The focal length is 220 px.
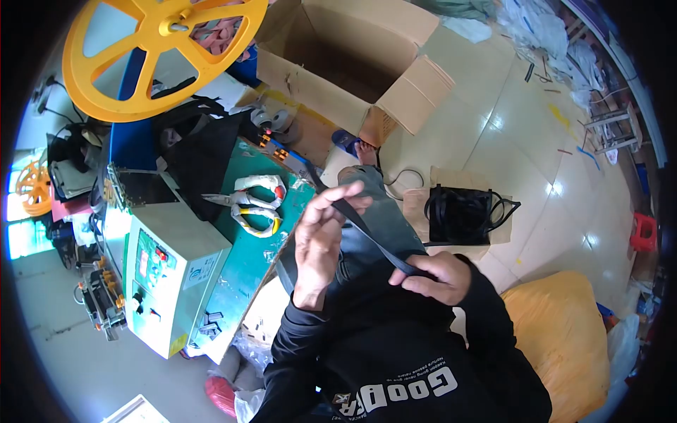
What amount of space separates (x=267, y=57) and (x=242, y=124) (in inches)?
14.50

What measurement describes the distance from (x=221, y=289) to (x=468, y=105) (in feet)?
4.32

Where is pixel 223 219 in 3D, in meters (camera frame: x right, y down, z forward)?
(-0.245, 0.005, 0.407)

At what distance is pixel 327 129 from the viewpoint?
1081mm

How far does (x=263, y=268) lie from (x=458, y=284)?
34.0cm

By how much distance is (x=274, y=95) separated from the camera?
107.0 centimetres

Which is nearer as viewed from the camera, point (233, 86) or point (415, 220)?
point (415, 220)

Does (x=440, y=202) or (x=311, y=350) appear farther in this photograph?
(x=440, y=202)

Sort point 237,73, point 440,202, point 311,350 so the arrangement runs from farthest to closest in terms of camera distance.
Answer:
1. point 237,73
2. point 440,202
3. point 311,350

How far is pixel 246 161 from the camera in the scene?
1.250 ft

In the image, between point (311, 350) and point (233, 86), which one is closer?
point (311, 350)

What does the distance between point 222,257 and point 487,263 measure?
3.923ft

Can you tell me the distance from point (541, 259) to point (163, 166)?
1.73m

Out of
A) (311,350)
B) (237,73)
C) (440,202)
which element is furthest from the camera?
(237,73)

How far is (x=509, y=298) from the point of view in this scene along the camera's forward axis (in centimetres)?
84.9

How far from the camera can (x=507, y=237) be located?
68.6 centimetres

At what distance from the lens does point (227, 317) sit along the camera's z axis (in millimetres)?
428

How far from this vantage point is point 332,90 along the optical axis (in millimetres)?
527

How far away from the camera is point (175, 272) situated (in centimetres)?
27.8

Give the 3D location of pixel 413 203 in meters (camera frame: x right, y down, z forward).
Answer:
(0.259, -0.050, 0.751)

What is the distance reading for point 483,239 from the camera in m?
0.74

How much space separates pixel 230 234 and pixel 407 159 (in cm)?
86.4

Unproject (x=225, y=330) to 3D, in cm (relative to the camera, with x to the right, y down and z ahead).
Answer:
(-29.0, 28.4, 43.4)
